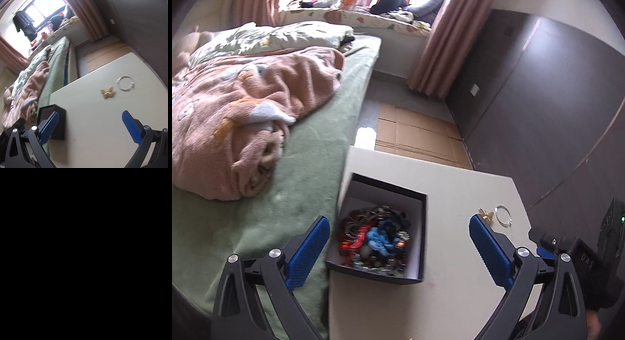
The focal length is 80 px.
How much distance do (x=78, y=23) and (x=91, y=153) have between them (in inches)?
70.46

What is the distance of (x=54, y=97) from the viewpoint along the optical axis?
1.215 ft

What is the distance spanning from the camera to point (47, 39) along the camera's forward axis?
1.411 meters

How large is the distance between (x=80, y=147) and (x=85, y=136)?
4.2cm

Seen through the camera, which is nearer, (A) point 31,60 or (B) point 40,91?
(B) point 40,91

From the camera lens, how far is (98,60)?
1.102 meters

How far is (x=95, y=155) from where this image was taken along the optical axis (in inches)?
5.62

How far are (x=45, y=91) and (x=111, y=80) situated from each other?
1.297 ft

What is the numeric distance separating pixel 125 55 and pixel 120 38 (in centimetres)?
112.9

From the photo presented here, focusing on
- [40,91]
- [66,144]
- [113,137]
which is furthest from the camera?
[40,91]

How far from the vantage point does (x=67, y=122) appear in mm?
251

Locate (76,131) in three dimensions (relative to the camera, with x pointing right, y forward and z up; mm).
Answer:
(-27, 217, -147)

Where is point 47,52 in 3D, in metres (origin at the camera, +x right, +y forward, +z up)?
(-0.460, 0.868, 0.395)

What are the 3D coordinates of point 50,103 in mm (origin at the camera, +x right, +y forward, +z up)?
(-163, 356, -94)

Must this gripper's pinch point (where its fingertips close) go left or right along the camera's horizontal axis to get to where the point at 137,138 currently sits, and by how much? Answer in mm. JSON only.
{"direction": "right", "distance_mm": 42}

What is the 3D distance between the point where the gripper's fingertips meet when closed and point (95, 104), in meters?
0.115

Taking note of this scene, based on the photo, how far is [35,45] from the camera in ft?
6.211

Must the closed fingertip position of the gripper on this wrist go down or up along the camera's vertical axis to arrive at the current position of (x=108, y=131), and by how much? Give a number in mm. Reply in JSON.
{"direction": "down", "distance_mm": 77}

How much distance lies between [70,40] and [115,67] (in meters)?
1.582

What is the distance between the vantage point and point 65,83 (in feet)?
2.115

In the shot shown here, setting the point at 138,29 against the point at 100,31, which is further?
the point at 100,31

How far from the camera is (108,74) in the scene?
276 mm

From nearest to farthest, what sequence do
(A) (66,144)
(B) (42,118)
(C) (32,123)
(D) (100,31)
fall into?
1. (A) (66,144)
2. (B) (42,118)
3. (C) (32,123)
4. (D) (100,31)

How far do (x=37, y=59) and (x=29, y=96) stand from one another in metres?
0.514

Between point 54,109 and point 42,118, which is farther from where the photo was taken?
point 42,118

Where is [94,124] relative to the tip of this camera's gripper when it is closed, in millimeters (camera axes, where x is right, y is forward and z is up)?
(16, 76, -71)

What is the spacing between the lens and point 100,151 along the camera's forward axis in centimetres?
14.5
